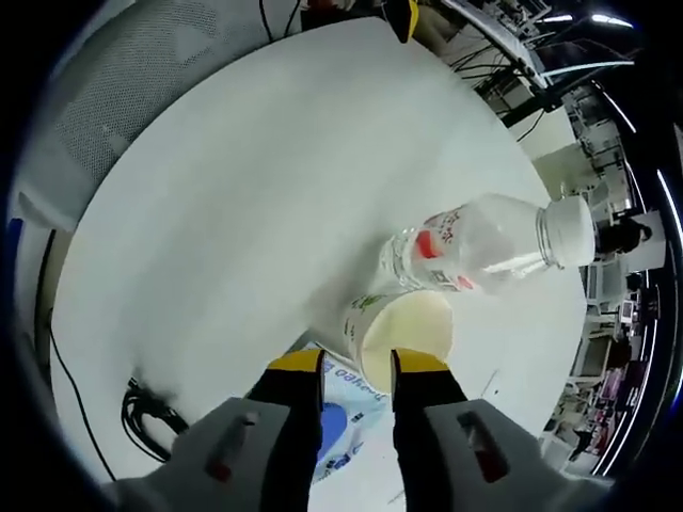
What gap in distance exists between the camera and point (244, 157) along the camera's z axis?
0.18 metres

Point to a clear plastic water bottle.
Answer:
(480, 251)

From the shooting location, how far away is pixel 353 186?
0.710 feet

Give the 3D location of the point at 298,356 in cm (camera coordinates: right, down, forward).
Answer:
(-2.7, 5.2, 9.6)

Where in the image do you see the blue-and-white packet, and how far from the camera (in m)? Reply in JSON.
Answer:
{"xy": [344, 427], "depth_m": 0.168}

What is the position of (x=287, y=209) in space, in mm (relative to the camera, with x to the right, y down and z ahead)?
(-59, -34, 192)

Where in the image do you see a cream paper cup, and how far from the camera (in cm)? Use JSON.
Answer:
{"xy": [400, 336], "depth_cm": 12.6}

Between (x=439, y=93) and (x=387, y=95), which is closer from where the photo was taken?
(x=387, y=95)

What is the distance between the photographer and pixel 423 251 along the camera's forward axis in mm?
141

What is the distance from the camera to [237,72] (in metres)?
0.19

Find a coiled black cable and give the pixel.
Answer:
(144,417)

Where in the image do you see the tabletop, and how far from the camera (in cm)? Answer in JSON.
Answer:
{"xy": [245, 192], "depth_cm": 18.1}

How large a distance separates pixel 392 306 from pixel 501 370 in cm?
30.3

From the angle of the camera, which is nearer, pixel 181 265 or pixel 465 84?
pixel 181 265

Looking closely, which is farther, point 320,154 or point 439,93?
point 439,93

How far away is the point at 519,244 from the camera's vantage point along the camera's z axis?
8.6cm

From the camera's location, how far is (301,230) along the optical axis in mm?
194

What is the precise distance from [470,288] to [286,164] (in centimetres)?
18.5

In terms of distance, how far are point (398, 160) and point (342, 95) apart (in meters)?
0.11

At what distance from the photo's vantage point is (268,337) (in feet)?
0.56

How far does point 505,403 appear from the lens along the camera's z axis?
0.27m

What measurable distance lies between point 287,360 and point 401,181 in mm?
209
